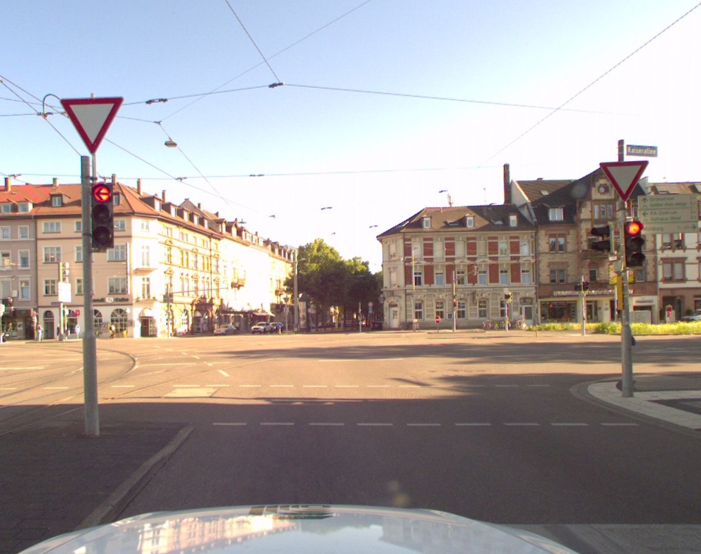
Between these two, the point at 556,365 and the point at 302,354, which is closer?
the point at 556,365

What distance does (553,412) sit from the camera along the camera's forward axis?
8.12 meters

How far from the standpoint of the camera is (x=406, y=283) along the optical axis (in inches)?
2324

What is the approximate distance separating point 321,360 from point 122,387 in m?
7.73

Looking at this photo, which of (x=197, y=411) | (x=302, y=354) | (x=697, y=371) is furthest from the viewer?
(x=302, y=354)

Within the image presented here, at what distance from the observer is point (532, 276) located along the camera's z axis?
60993 millimetres

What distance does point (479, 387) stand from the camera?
1081 centimetres

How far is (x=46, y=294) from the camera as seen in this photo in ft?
177

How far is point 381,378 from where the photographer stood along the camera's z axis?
39.0ft

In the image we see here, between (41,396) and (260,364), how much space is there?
6.88m

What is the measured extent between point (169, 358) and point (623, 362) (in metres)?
15.2

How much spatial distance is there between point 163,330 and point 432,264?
108 ft

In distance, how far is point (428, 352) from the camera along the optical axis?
65.8 feet

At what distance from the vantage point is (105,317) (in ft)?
178

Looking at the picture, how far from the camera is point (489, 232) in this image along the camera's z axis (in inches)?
2392

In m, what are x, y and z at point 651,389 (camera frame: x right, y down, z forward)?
(5.57, 2.14, 10.13)

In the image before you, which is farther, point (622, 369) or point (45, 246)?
point (45, 246)

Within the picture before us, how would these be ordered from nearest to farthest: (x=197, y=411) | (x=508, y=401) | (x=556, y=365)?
(x=197, y=411), (x=508, y=401), (x=556, y=365)

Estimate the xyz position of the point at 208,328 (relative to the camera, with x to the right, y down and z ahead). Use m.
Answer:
(-21.21, 7.41, 70.36)

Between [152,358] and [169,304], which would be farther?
[169,304]

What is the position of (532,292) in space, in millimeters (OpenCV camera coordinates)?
(20281, 1924, 60668)

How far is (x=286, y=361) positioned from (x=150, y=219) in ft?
155

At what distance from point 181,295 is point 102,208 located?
2349 inches
